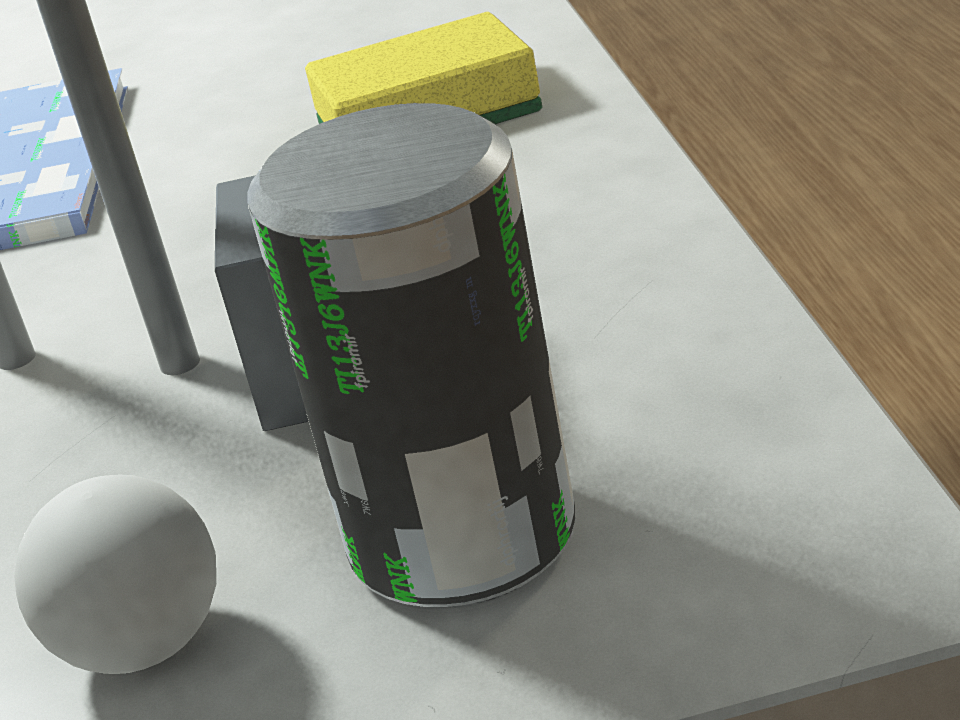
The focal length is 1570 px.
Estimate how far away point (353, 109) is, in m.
0.658
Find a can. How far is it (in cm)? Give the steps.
Pixel: (419, 349)
Endpoints: (361, 111), (497, 596)
Apparent size = sqrt((497 - 361)^2 + (596 - 111)^2) = 504 px
True size: about 13.2 cm
Depth = focal length * true size / apparent size = 1570 * 13.2 / 504 = 41.1 cm
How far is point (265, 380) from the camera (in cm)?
50.1
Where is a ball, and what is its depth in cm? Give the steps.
Pixel: (115, 574)
Endpoints: (14, 574), (215, 574)
Apparent size = 215 - 14 = 201 px
True size: about 5.1 cm
Depth = focal length * true size / apparent size = 1570 * 5.1 / 201 = 39.8 cm
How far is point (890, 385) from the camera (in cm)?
171.0
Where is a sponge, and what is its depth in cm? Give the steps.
Pixel: (433, 72)
Endpoints: (317, 116), (533, 56)
Apparent size = sqrt((533 - 317)^2 + (116 - 56)^2) = 224 px
True size: about 9.9 cm
Depth = focal length * true size / apparent size = 1570 * 9.9 / 224 = 69.4 cm
